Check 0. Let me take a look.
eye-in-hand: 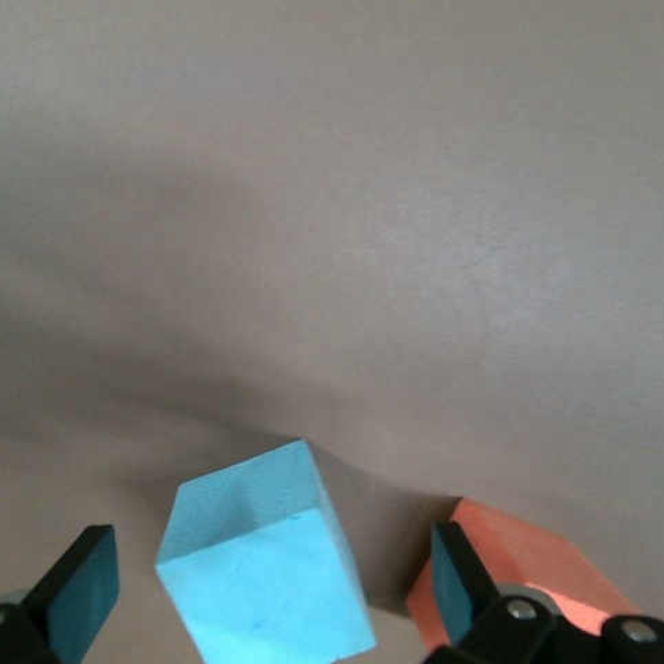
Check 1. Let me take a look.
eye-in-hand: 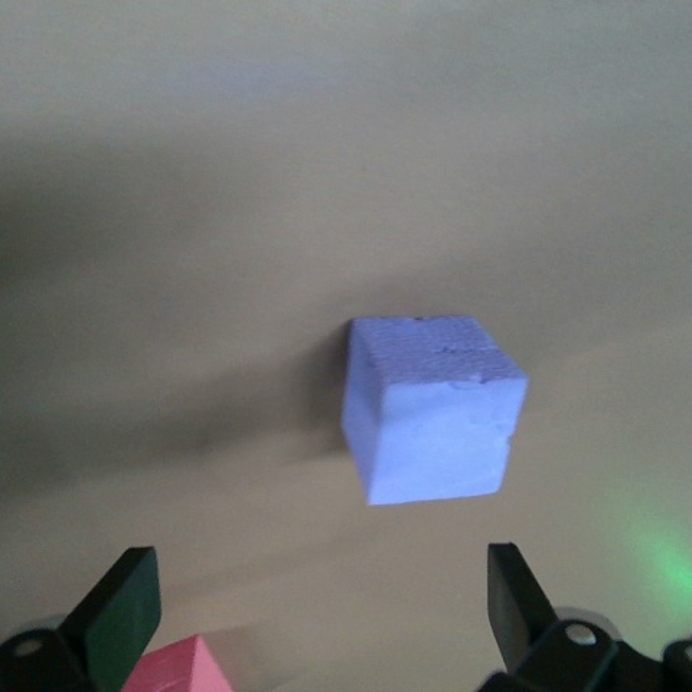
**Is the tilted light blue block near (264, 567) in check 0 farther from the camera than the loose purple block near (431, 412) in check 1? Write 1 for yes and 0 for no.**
0

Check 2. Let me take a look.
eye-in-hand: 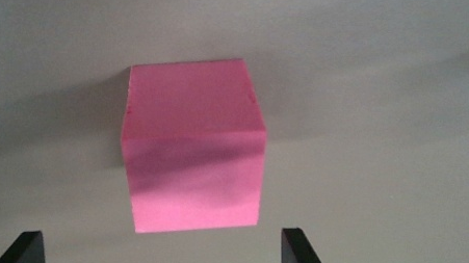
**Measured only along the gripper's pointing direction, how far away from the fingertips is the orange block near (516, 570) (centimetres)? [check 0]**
2.7 cm

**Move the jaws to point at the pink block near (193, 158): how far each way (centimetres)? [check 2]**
1.2 cm to the right; 3.0 cm up

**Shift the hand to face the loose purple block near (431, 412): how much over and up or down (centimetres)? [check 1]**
3.8 cm to the right; 2.9 cm up

